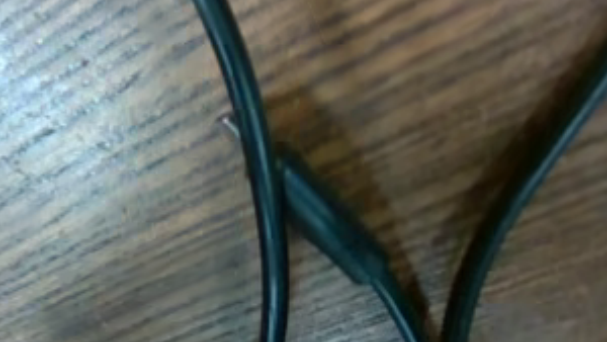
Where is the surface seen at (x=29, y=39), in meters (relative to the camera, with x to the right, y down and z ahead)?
(-0.039, -0.019, 0.090)

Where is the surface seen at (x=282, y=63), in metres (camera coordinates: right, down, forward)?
(-0.003, -0.014, 0.086)

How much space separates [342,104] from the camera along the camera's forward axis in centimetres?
8.6

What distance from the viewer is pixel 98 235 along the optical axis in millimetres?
99

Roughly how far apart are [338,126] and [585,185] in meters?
0.031

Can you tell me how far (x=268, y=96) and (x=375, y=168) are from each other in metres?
0.017

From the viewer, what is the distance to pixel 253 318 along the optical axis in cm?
9.9

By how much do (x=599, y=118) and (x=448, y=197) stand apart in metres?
0.020

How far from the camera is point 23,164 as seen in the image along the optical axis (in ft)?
0.318

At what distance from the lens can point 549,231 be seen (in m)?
0.088

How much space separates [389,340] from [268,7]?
0.165 ft

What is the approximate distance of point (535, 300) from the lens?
91mm

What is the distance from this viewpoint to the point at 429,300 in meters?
0.093

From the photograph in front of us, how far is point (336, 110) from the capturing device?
0.087 m

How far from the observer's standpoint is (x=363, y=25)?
8.3 centimetres

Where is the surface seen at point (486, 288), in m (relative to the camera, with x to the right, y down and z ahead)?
(0.025, 0.016, 0.092)

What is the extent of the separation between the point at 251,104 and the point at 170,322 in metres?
0.040
